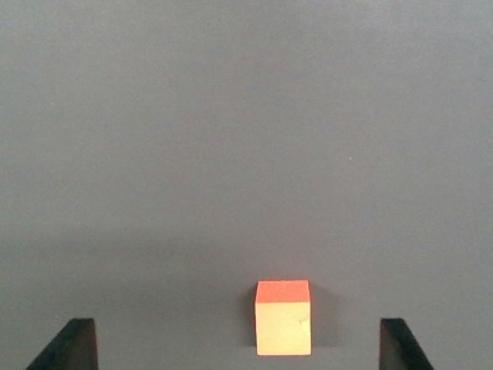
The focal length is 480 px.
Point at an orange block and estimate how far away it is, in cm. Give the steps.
Location: (283, 300)
Endpoints: (282, 280), (284, 354)
Span in the image = sqrt((284 - 282)^2 + (354 - 280)^2) = 74 px
True span: about 8.1 cm
Depth = focal length * true span / span in the image = 480 * 8.1 / 74 = 52.5 cm
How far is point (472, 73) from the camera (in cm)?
53.1
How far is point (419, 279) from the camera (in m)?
0.57
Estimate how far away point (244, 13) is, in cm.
53.4
